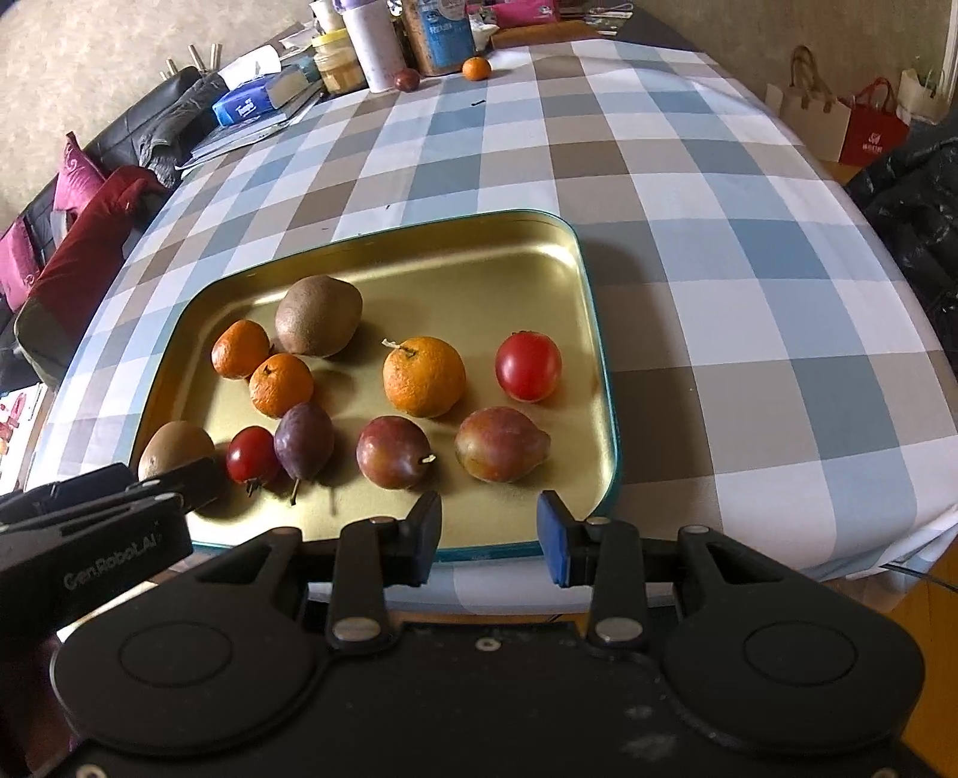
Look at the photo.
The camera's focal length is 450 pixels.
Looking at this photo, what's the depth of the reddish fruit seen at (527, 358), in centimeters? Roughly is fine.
22
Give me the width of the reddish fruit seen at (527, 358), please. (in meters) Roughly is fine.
0.03
